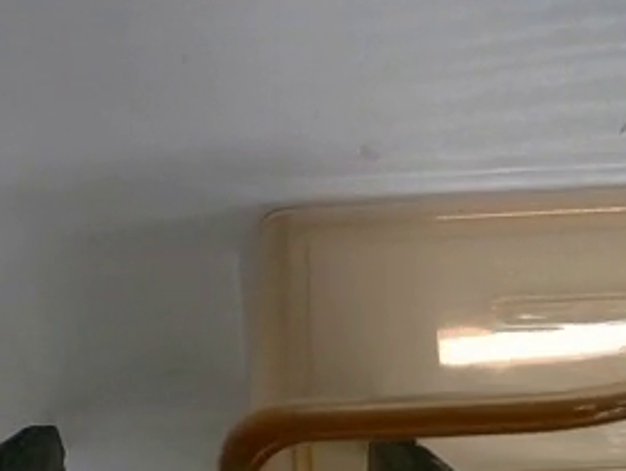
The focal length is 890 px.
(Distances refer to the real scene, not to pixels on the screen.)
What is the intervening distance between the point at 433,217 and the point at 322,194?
17mm

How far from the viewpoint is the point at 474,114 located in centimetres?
13.2

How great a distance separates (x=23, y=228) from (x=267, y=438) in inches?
2.04

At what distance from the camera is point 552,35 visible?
128 millimetres

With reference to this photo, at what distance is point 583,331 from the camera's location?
0.477ft

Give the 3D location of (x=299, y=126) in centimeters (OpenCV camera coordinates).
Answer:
(-0.2, -1.5, 13.1)

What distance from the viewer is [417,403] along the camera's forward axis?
0.480ft

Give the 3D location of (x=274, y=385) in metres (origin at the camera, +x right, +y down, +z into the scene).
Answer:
(-0.006, 0.025, 0.146)

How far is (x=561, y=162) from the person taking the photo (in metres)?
0.135

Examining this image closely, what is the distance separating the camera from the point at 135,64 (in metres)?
0.126

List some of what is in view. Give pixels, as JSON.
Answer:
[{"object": "clear amber tray", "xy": [602, 315]}]

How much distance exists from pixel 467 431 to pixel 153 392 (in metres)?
0.052

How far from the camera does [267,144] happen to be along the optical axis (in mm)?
131

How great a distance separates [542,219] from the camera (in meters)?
0.138

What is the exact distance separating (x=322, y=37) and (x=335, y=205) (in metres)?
0.024
